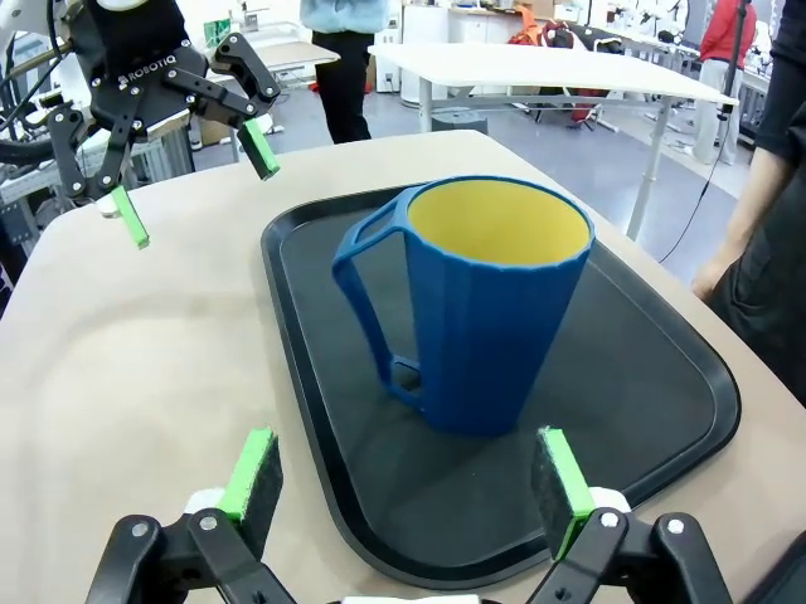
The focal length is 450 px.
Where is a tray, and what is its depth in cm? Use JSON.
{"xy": [435, 506], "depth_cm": 20.5}
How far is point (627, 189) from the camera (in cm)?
248.2
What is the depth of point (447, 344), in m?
0.190
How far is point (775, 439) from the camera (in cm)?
22.1
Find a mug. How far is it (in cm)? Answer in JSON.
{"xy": [496, 246], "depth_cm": 22.1}
